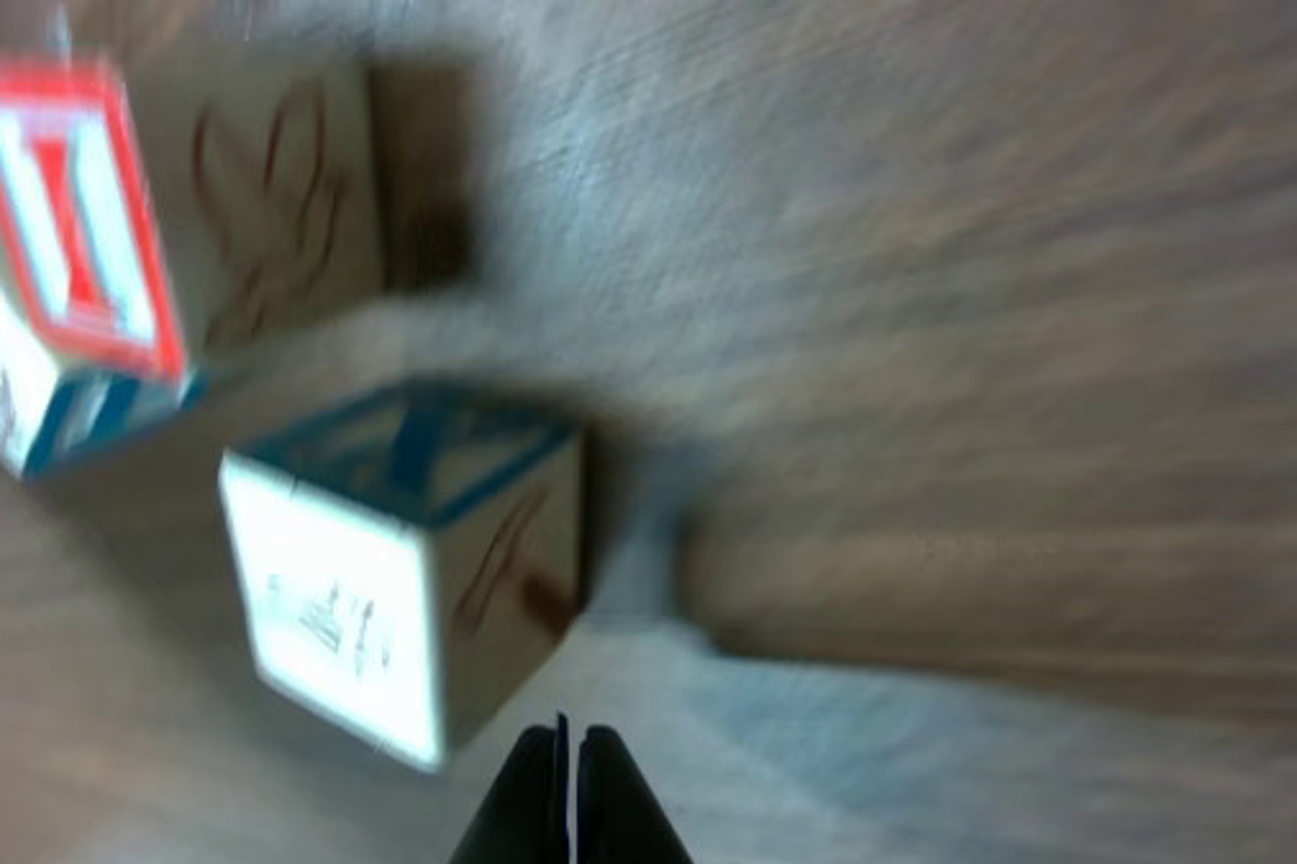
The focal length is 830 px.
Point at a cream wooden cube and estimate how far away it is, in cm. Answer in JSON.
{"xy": [178, 175], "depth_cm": 7.8}
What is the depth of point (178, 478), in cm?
15.4
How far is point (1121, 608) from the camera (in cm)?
7.5
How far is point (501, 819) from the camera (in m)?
0.07
